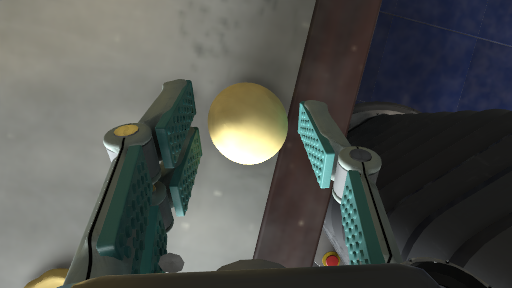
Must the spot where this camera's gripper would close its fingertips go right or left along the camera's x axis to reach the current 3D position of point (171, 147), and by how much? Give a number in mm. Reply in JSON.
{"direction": "left", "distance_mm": 28}

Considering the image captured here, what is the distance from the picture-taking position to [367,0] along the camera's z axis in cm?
16.7

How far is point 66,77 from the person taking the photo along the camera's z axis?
0.542ft

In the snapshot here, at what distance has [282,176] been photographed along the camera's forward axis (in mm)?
173

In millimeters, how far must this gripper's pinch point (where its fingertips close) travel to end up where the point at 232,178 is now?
50

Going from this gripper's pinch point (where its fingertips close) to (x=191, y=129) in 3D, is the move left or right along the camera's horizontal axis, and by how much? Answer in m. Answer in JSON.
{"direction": "left", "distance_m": 0.030}

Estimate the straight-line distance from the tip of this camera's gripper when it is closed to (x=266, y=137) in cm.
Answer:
1.1

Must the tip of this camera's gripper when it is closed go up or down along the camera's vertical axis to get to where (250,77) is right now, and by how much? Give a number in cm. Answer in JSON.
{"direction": "up", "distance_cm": 3.6}

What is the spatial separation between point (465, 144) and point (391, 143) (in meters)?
0.142

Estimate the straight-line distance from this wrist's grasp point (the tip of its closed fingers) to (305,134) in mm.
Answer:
28

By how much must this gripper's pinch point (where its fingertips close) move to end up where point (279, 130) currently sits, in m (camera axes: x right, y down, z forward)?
(0.016, -0.002, 0.010)

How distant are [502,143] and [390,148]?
180mm

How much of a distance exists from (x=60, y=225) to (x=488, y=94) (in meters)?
1.226

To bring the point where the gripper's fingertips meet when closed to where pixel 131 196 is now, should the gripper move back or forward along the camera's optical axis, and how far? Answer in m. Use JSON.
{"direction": "back", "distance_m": 0.063}

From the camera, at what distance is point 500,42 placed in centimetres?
93.7

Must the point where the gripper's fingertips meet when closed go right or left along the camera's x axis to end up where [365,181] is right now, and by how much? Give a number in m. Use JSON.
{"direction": "right", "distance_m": 0.039}

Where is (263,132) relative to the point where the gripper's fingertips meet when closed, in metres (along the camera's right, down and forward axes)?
(0.007, -0.001, 0.005)

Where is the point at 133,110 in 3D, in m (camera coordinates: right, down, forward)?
(-0.075, -0.020, 0.168)

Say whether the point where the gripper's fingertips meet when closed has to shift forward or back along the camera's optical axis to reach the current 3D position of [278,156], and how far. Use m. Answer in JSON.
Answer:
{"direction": "forward", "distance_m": 0.041}

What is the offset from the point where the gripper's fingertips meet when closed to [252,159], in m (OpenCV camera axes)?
(0.002, 0.013, 0.013)
